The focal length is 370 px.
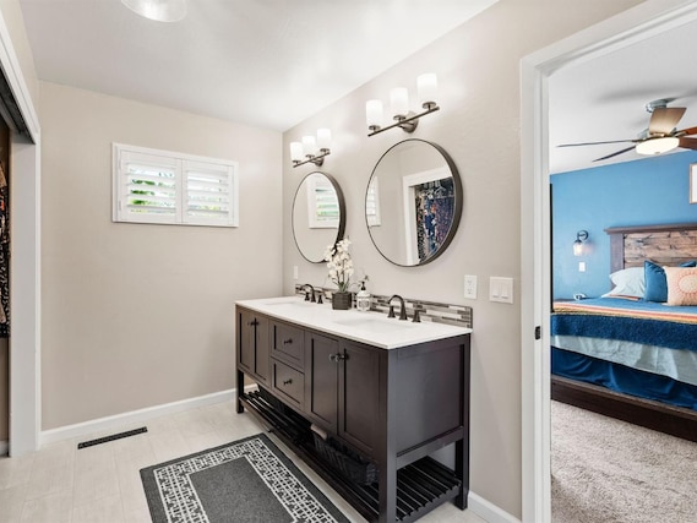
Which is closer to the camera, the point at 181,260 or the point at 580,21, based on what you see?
the point at 580,21

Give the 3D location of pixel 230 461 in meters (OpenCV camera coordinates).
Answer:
(-0.72, 1.22, 2.30)

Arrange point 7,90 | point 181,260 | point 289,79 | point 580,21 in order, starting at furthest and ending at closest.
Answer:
1. point 181,260
2. point 289,79
3. point 7,90
4. point 580,21

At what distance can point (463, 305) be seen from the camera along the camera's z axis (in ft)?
6.28

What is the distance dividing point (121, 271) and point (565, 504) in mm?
3188

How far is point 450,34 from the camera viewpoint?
1.97m

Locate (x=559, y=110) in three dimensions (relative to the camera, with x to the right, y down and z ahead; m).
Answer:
(1.76, -1.26, 3.08)

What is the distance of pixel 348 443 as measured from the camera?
1.81m

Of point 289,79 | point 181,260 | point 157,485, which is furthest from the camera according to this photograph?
point 181,260

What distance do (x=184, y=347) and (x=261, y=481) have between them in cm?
144

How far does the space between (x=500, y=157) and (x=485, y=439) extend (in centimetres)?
136

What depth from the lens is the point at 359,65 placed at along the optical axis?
2.33 metres

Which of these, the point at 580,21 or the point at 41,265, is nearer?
the point at 580,21

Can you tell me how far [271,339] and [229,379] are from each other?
1.13m

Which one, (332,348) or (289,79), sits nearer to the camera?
(332,348)

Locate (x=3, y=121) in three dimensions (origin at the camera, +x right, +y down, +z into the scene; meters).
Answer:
(-2.15, -0.87, 2.37)

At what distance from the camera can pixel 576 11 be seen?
1466mm

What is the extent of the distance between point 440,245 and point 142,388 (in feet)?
8.30

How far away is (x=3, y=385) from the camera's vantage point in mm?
2460

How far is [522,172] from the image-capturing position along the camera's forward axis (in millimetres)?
1640

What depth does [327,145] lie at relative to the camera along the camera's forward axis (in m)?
2.84

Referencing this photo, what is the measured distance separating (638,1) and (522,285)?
1111 millimetres

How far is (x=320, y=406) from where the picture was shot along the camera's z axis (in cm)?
199
